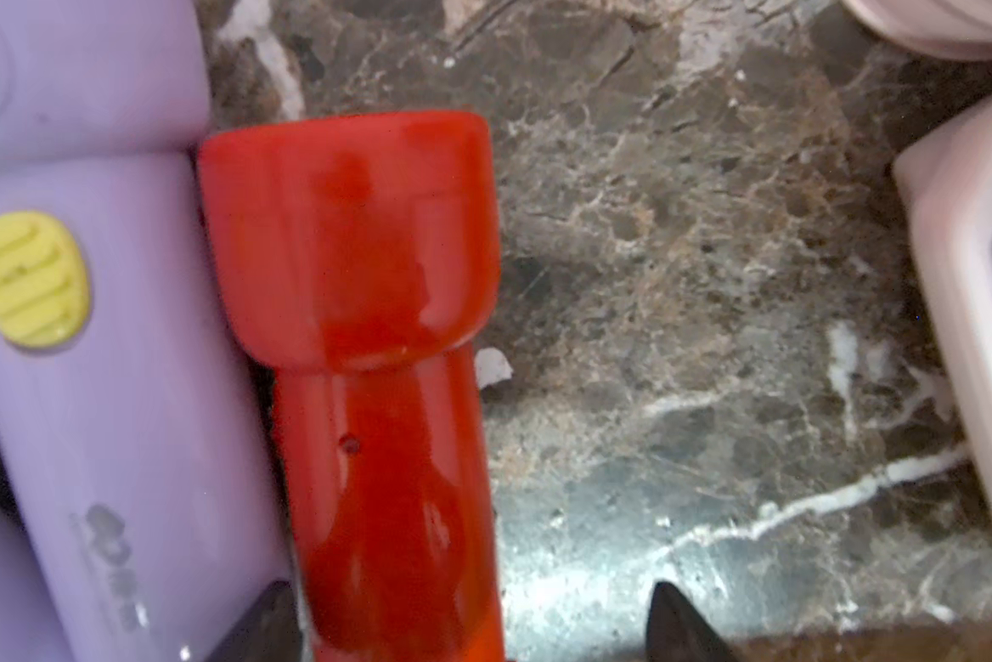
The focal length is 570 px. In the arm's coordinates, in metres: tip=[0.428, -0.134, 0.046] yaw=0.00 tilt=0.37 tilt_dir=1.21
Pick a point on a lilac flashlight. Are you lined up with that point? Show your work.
Lilac flashlight: pixel (62, 223)
Spot straight below the gripper: (474, 608)
Gap right in the image ≈ -0.055 m
Gap up in the image ≈ 0.061 m
Image right, in the arm's axes = (cos(yaw), sin(yaw)) = (cos(0.00), sin(0.00)) = (1.000, 0.000)
Image up, in the arm's axes = (-sin(yaw), cos(yaw)) = (0.000, 1.000)
Move = gap right * image right + gap up * image up = -0.055 * (1.000, 0.000) + 0.061 * (0.000, 1.000) = (-0.055, 0.061) m
Goal = tip + move = (0.428, -0.134) + (-0.055, 0.061) = (0.373, -0.073) m
Distance to move = sqrt((-0.055)^2 + 0.061^2) = 0.082 m
Lined up (within 0.02 m)? 0.082 >= 0.02, so no
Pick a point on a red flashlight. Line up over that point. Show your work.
Red flashlight: pixel (378, 310)
Spot straight below the gripper: (474, 608)
Gap right in the image ≈ -0.014 m
Gap up in the image ≈ 0.049 m
Image right, in the arm's axes = (cos(yaw), sin(yaw)) = (cos(0.00), sin(0.00)) = (1.000, 0.000)
Image up, in the arm's axes = (-sin(yaw), cos(yaw)) = (0.000, 1.000)
Move = gap right * image right + gap up * image up = -0.014 * (1.000, 0.000) + 0.049 * (0.000, 1.000) = (-0.014, 0.049) m
Goal = tip + move = (0.428, -0.134) + (-0.014, 0.049) = (0.414, -0.085) m
Distance to move = sqrt((-0.014)^2 + 0.049^2) = 0.051 m
Lined up already (within 0.02 m)? 0.051 >= 0.02, so no
